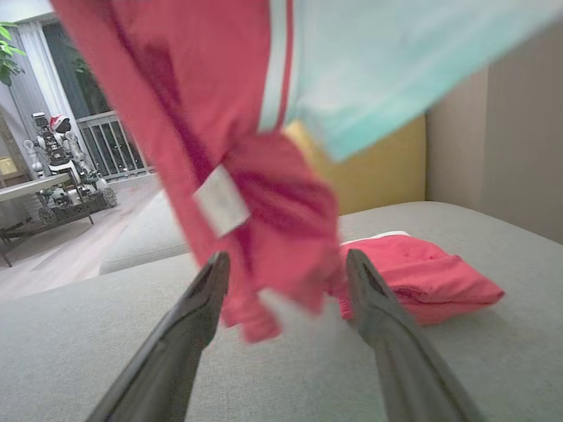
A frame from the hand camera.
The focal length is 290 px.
how far away is the folded red cloth near (423,276) from the camera in this shot
(Unit: inches)

roughly 11.1 in

From this vantage point, how far off is the surface at (60,260) (inches)?

roughly 69.5 in

Can you tell how far the surface at (479,175) is from the camera (inches)?

roughly 22.1 in

Pick the nearer of the surface at (512,170) and the surface at (180,358).

the surface at (180,358)

dist the folded red cloth near (423,276) to the surface at (60,260) (inches)?

roughly 83.5 in

How far is the surface at (293,367) from me, looking through this camera (inches)?

roughly 10.4 in

Determine whether the surface at (267,355) is positioned at a distance of less than 5.1 in from the camera. (Y/N)

N

